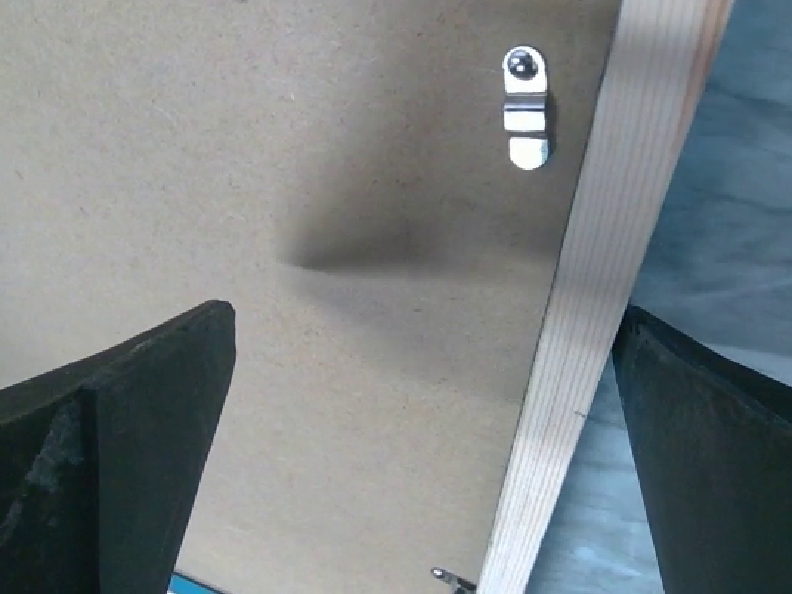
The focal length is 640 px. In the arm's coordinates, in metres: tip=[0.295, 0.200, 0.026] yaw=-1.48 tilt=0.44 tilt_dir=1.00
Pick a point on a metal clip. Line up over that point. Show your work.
Metal clip: at (526, 124)
Where the gripper would land: (438, 287)
Gap right in the image ~ 0.019 m
Gap up in the image ~ 0.047 m
Image right, in the arm's axes = (cos(yaw), sin(yaw)) = (cos(-1.48), sin(-1.48)) = (0.091, -0.996)
Image up, in the arm's axes = (-sin(yaw), cos(yaw)) = (0.996, 0.091)
Move = gap right * image right + gap up * image up = 0.019 * (0.091, -0.996) + 0.047 * (0.996, 0.091) = (0.049, -0.015) m
Goal = tip + move = (0.295, 0.200) + (0.049, -0.015) = (0.344, 0.185) m
Length of the move = sqrt(0.049**2 + (-0.015)**2) = 0.051 m
Lined up before the move (within 0.02 m)? 0.051 >= 0.02, so no
